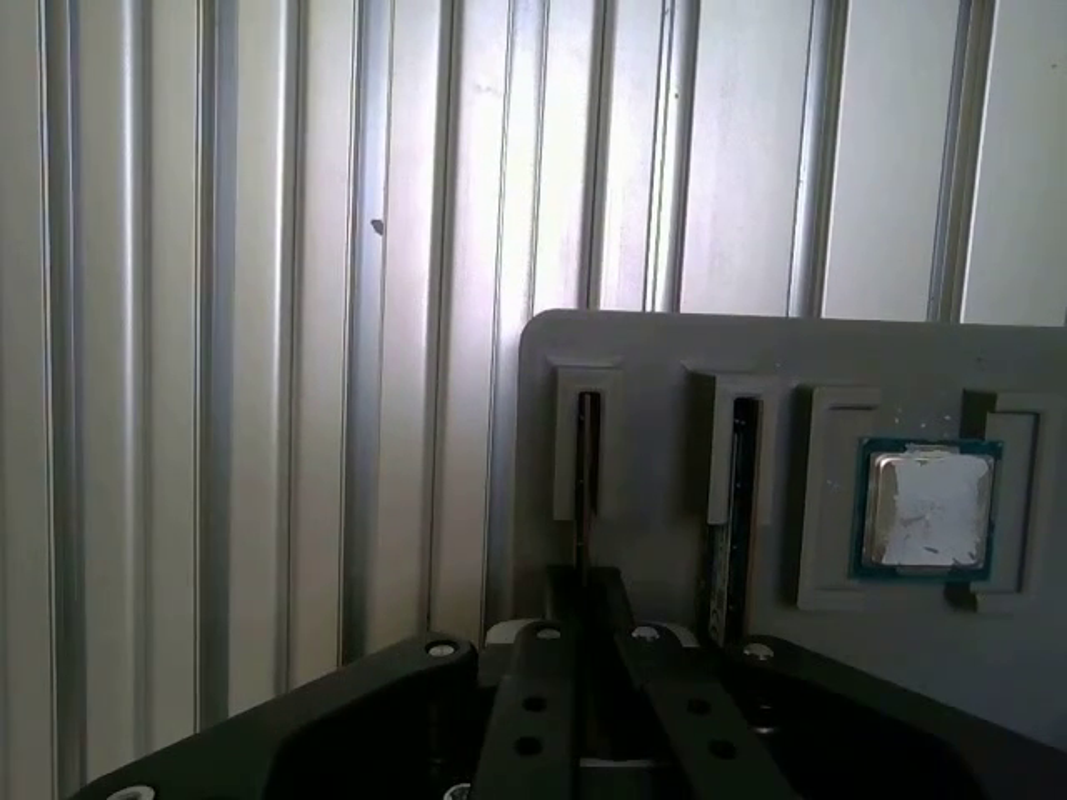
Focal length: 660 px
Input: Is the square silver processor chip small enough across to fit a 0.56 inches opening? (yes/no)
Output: No.
